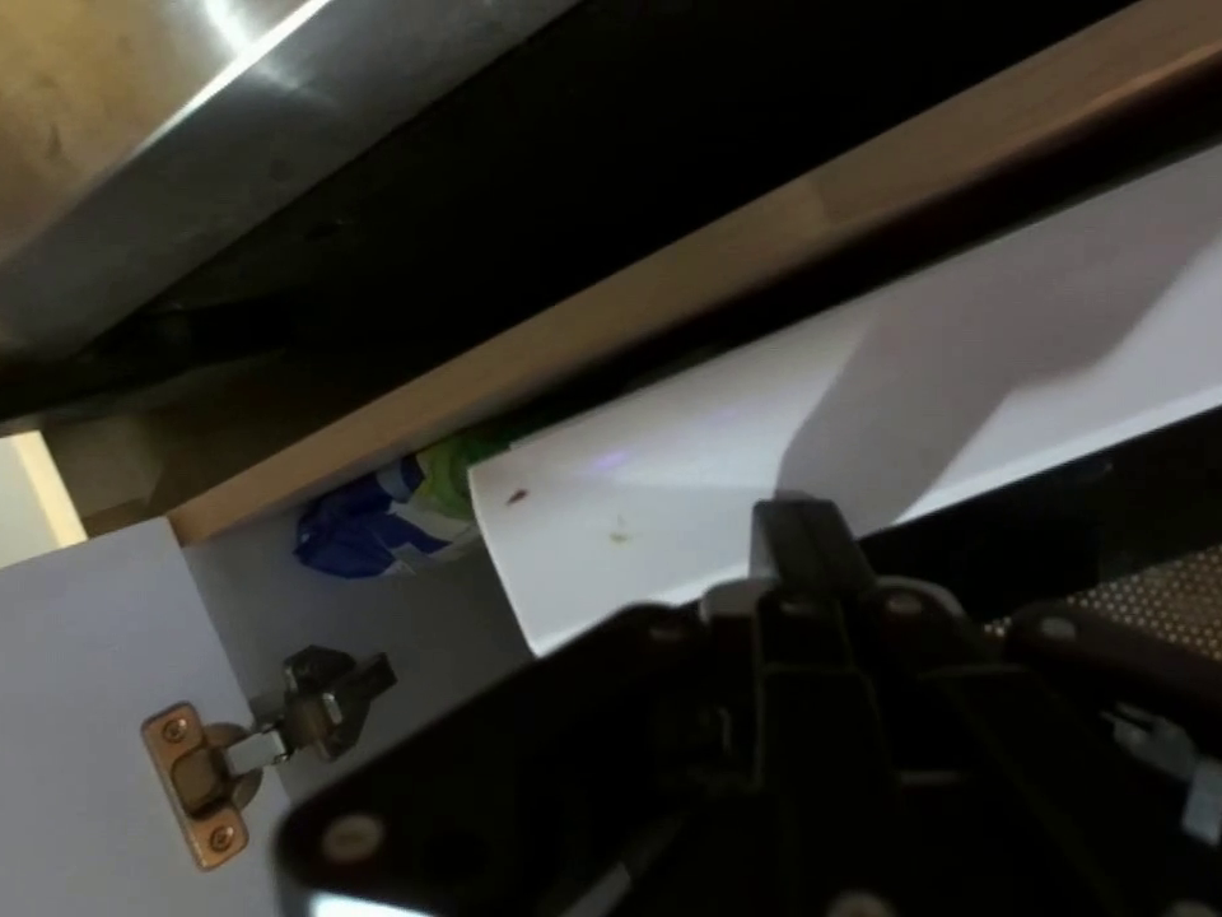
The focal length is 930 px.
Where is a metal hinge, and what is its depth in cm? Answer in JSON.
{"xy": [211, 759], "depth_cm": 36.6}
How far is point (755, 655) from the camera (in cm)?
11.6
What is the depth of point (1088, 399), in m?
0.180
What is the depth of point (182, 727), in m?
0.359
